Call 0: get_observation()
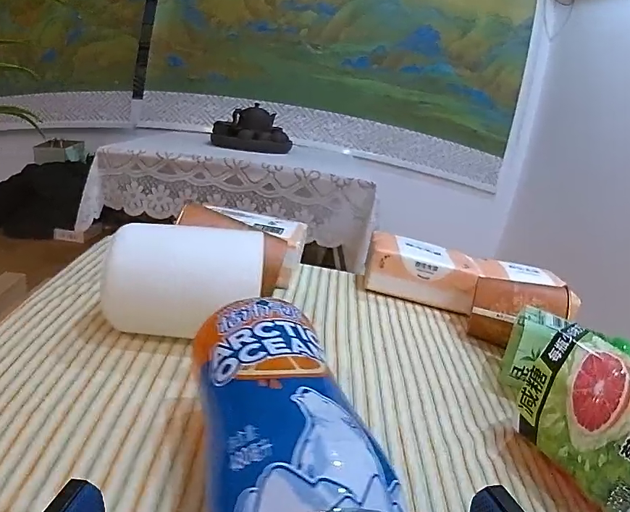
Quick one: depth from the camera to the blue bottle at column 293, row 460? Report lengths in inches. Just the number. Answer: 4.7
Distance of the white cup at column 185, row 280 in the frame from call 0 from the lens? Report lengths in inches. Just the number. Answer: 9.9
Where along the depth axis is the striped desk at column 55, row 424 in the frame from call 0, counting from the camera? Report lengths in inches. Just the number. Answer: 7.3
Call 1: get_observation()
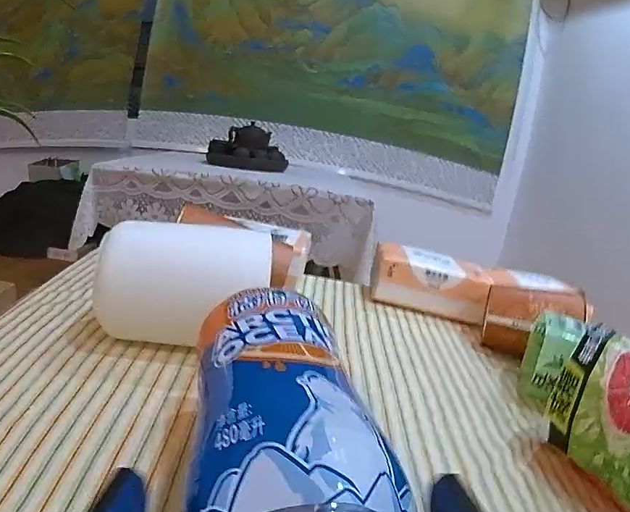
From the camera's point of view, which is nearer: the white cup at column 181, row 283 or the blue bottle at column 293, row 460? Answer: blue bottle
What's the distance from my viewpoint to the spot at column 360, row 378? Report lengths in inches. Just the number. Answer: 10.6
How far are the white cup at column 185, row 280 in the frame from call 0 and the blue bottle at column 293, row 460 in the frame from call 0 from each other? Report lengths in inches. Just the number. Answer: 6.2
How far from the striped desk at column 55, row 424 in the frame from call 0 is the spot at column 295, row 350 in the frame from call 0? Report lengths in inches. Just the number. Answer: 5.1
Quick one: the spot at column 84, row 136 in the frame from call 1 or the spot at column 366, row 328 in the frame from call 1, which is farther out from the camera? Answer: spot at column 84, row 136 in the frame from call 1
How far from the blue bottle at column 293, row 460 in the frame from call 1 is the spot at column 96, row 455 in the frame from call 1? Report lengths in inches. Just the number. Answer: 4.5
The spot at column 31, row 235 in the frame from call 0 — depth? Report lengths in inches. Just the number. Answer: 49.2
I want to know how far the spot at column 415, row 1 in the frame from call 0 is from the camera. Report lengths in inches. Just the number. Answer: 61.2
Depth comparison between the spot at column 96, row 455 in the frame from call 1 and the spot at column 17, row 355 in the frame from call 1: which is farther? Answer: spot at column 17, row 355 in the frame from call 1
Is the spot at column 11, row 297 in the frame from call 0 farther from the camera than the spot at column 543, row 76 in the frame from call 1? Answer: no
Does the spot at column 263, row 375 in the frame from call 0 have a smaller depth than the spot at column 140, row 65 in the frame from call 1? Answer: yes
